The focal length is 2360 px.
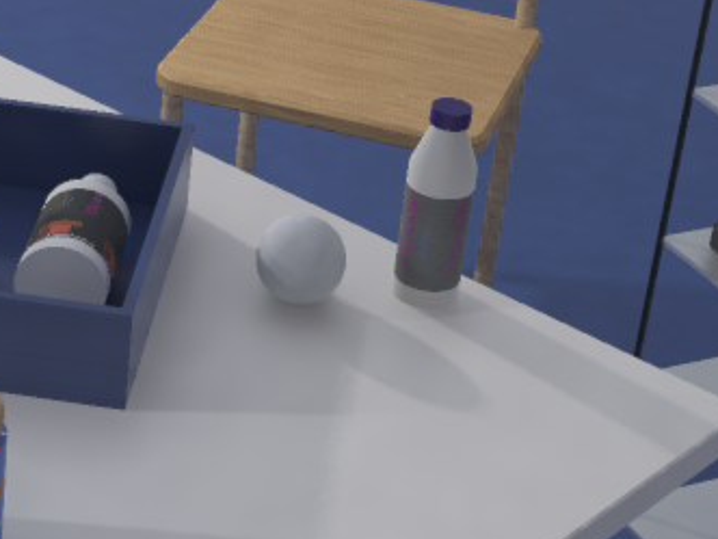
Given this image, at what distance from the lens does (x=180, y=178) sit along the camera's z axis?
1.768m

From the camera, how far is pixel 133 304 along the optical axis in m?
1.575

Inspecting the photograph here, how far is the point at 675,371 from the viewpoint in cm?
271.3

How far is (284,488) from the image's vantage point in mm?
1541

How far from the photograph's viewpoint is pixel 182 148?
1785 millimetres

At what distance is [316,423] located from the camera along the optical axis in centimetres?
161.3
